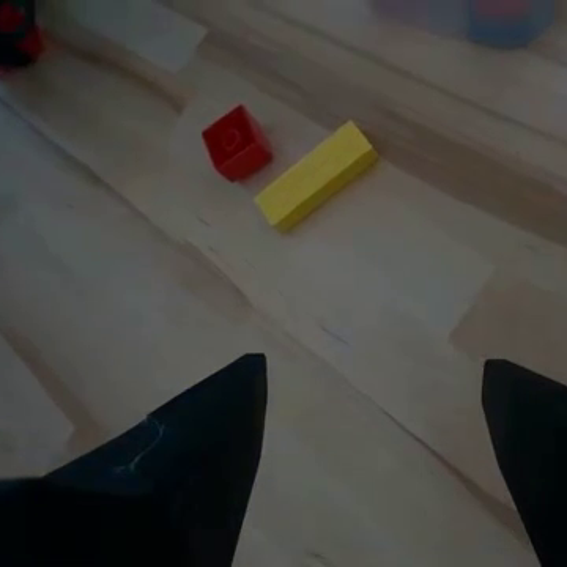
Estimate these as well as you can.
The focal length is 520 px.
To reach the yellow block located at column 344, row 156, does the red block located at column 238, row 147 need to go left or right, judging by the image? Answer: right
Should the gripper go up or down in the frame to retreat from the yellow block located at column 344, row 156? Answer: down
